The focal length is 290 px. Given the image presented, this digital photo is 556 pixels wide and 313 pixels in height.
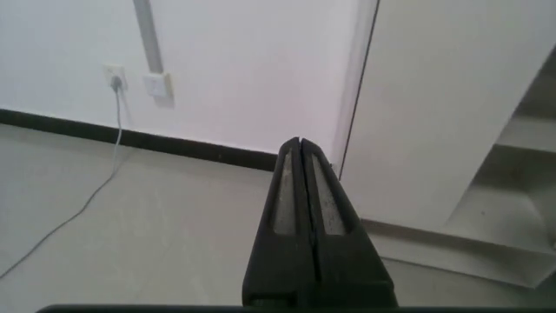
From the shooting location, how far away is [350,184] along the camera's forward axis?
0.55 meters

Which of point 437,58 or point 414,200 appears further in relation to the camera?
point 414,200

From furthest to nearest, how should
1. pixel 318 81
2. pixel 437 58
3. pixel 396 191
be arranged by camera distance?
1. pixel 318 81
2. pixel 396 191
3. pixel 437 58

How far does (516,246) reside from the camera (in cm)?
53.0

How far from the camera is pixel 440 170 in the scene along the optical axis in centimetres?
49.0

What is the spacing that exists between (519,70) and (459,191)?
0.729 feet

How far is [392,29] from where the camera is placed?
1.223 feet

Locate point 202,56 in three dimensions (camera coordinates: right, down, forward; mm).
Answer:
(-178, -256, 701)

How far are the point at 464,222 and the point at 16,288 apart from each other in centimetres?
94.2

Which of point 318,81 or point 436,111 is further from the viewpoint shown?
point 318,81

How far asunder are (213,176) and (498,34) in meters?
0.69

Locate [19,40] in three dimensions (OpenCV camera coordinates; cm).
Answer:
(-70.3, -32.8, 77.9)

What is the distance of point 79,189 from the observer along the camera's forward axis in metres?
0.79

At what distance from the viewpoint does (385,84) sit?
1.370ft

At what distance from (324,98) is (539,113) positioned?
0.42m

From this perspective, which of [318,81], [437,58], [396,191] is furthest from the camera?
[318,81]

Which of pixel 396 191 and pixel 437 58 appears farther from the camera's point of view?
pixel 396 191

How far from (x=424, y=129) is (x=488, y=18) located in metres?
0.17

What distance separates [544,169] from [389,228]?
0.34m

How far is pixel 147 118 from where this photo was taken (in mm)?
842

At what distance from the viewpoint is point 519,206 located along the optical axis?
0.59m

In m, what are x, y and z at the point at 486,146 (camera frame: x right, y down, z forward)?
(0.338, -0.021, 0.445)

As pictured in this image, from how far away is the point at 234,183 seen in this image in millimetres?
805
